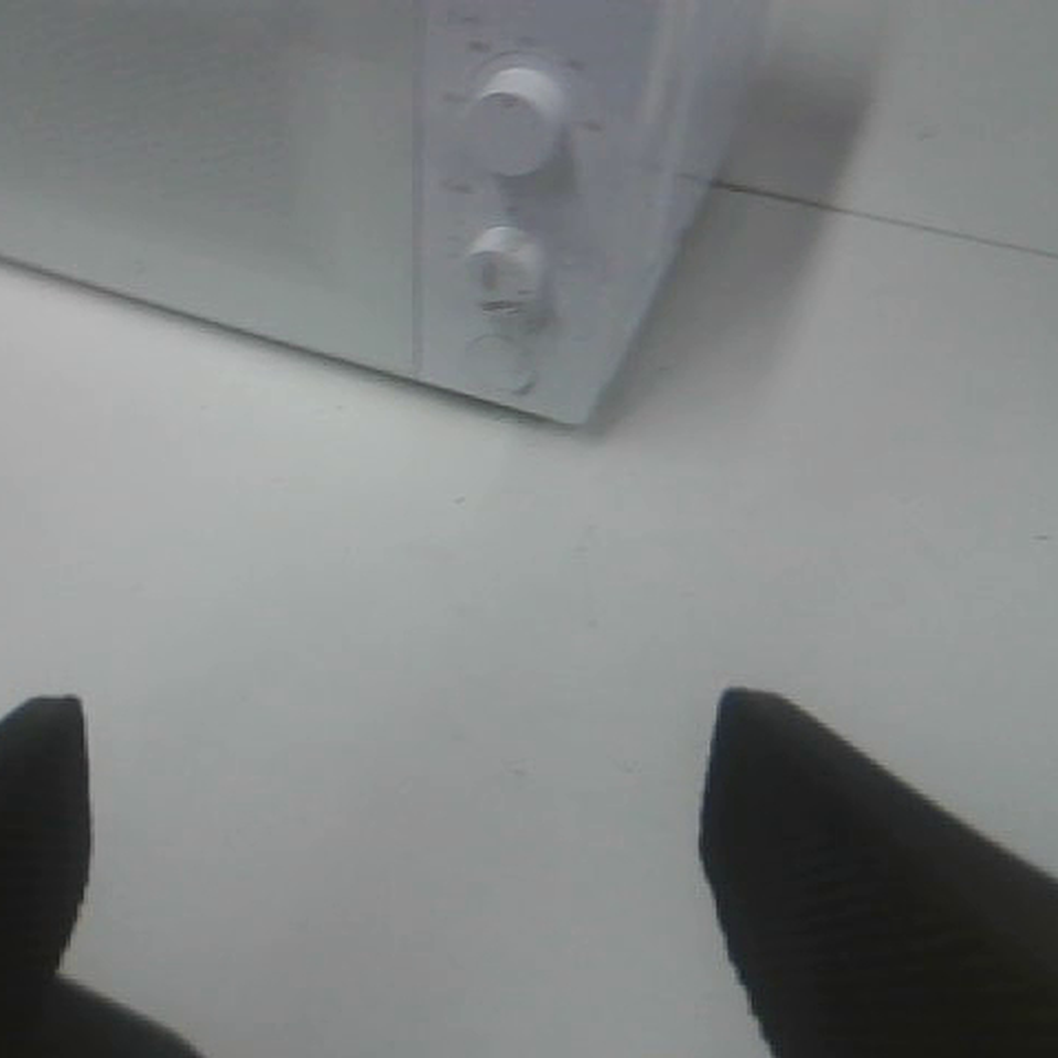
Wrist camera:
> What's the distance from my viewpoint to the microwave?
That's 48.2cm.
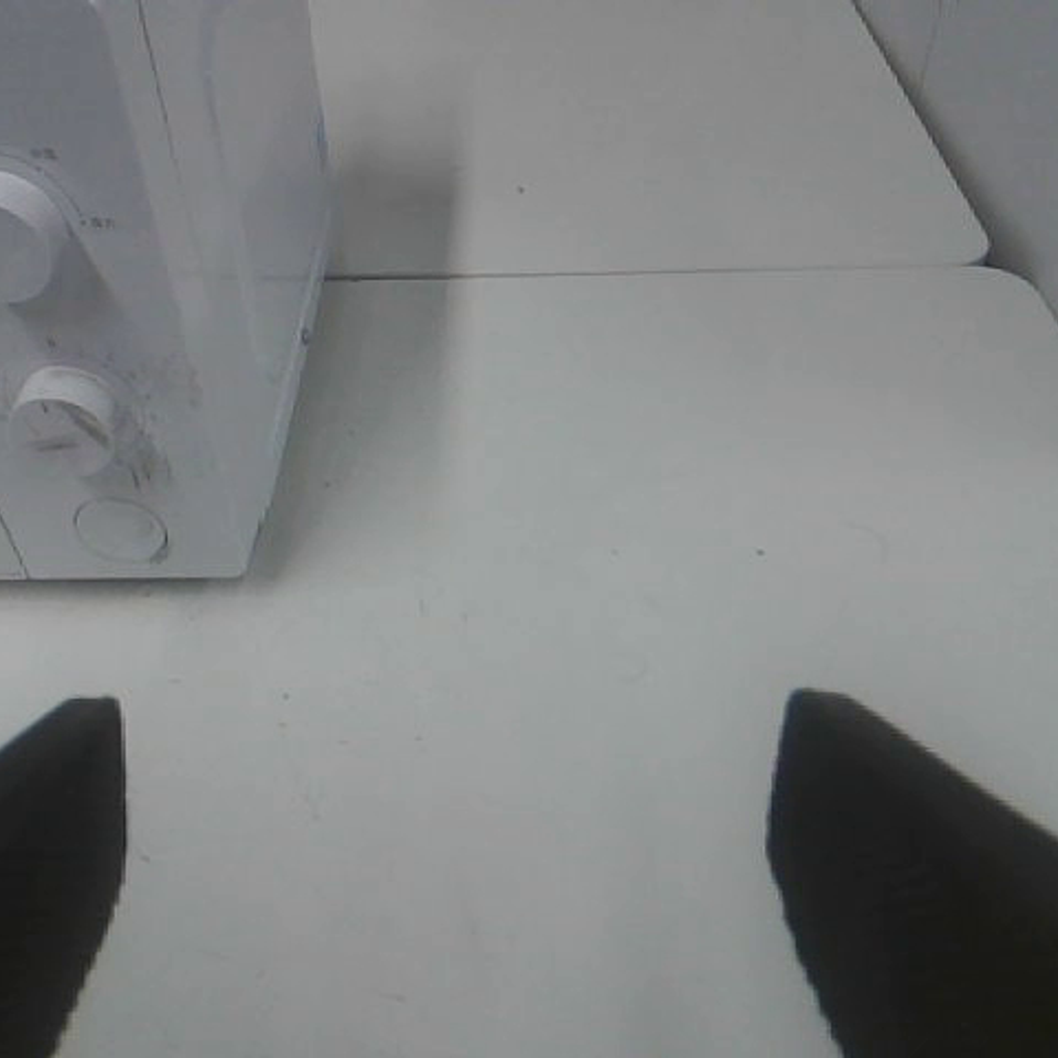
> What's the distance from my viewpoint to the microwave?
That's 32.8cm.
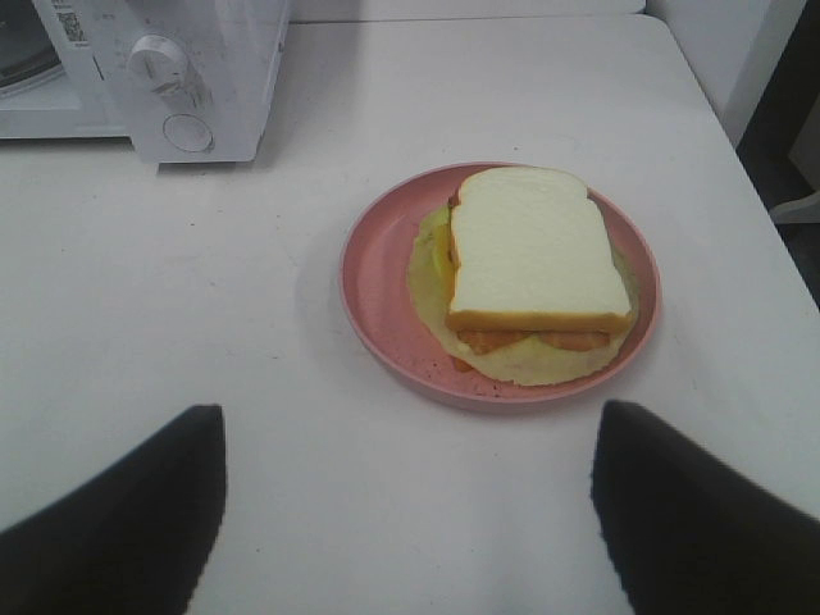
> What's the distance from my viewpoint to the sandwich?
That's 38.5cm.
